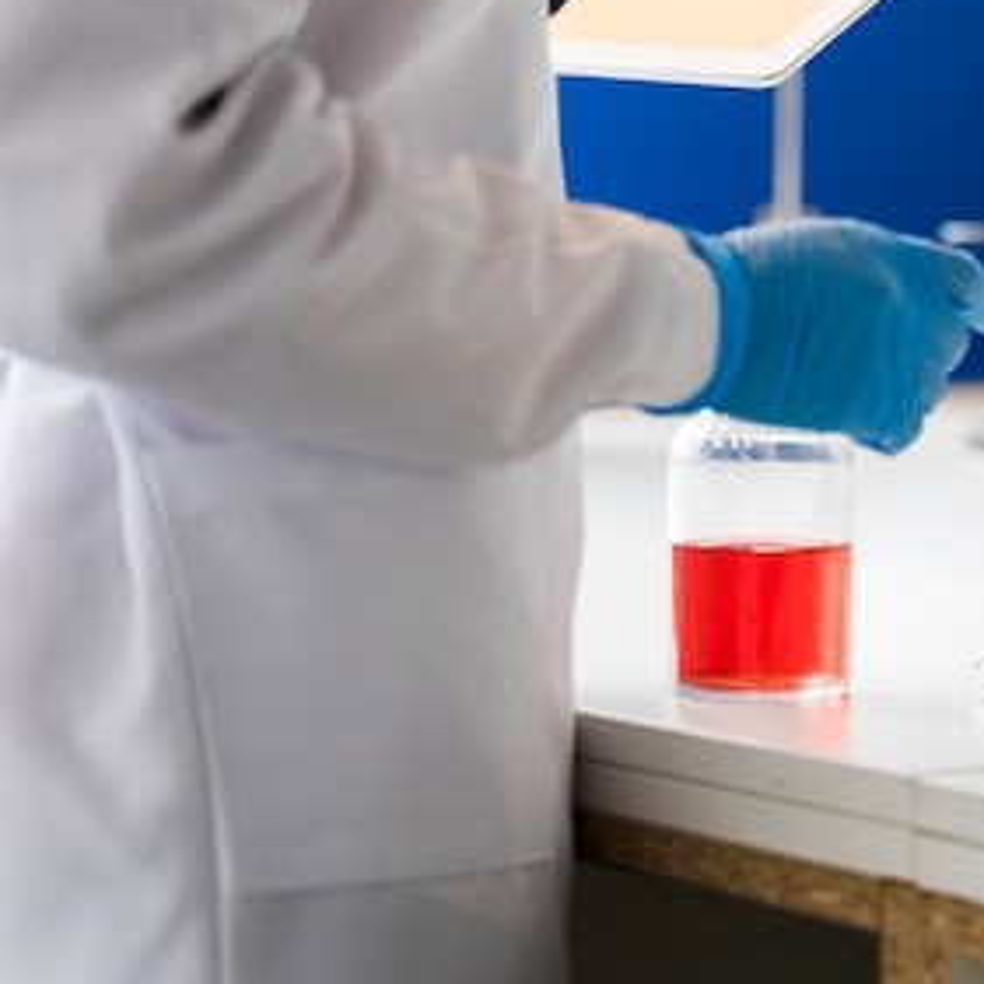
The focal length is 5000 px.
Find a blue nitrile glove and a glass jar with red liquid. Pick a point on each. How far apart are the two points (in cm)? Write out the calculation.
Blue nitrile glove: at (842, 327), depth ~ 178.0 cm
Glass jar with red liquid: at (758, 558), depth ~ 185.5 cm
Gap across the image ~ 9.3 cm
Depth gap = 185.5 - 178.0 = 7.5 cm
Distance = sqrt(gap across the image**2 + depth gap**2) = sqrt(9.3**2 + 7.5**2) = 11.9 cm
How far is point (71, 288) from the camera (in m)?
1.621
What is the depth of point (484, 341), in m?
1.666
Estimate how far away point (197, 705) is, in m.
1.700
